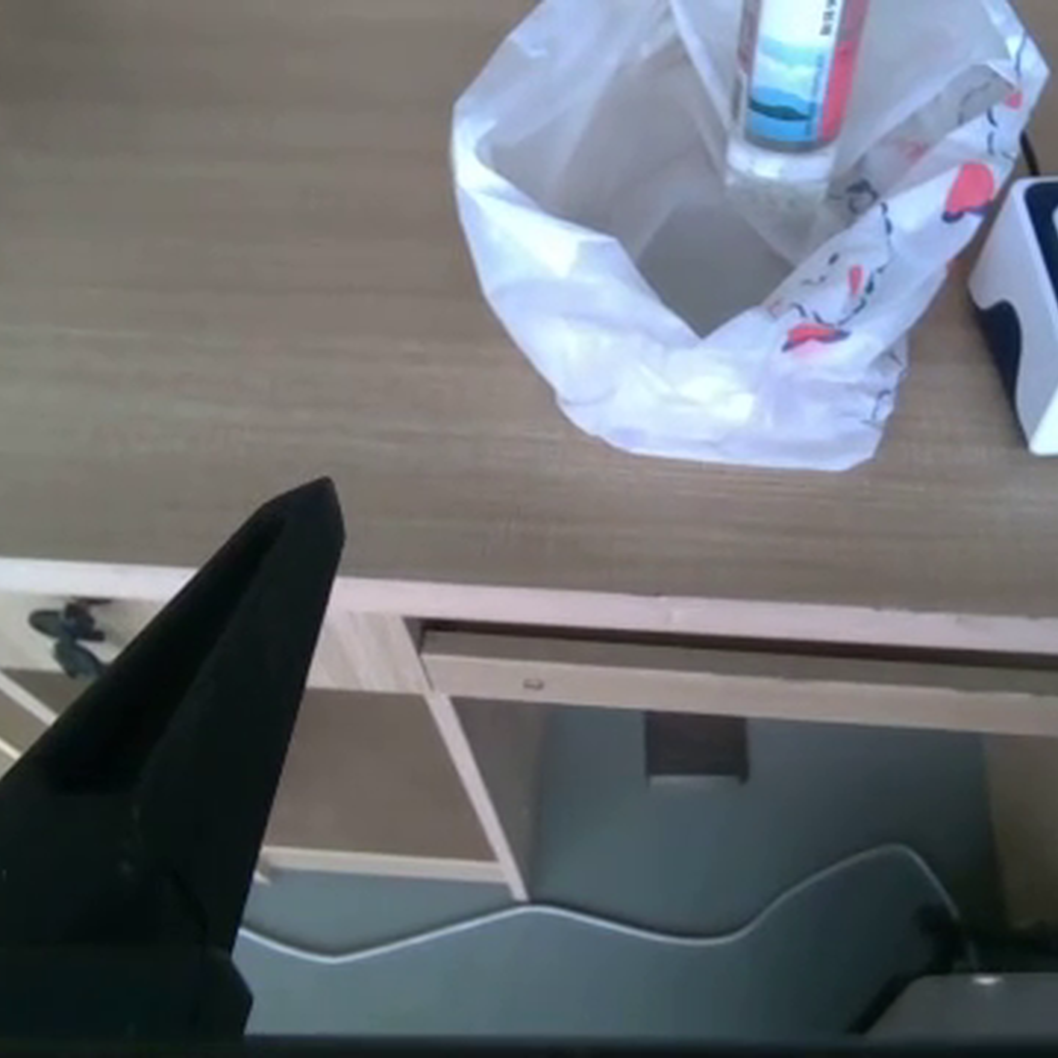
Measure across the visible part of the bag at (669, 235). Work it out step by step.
Actual span ≈ 22.2 cm
Endpoints: (468, 235), (971, 235)
Apparent span = 971 - 468 = 503 px
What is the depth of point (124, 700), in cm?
8.8
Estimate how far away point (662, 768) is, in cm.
105.7
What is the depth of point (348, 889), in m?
1.002
